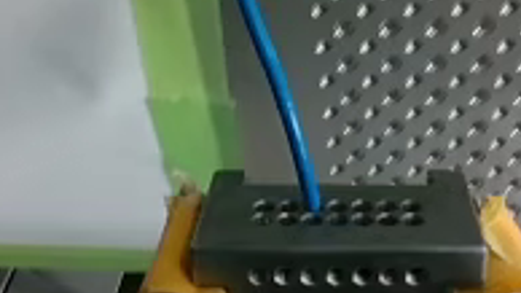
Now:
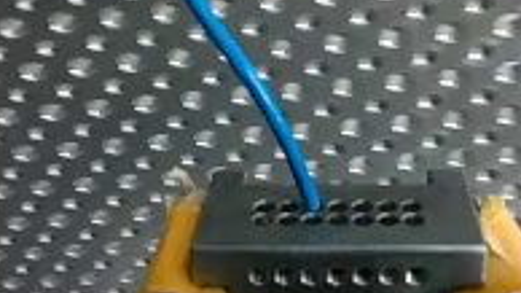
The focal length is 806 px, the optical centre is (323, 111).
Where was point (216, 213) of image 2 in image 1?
on the gripper
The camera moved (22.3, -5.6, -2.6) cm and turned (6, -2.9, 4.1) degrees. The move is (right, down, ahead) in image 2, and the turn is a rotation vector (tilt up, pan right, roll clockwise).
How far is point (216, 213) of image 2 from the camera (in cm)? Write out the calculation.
In image 1: it moves with the camera, so can't triangulate
Estimated depth: about 12.0 cm
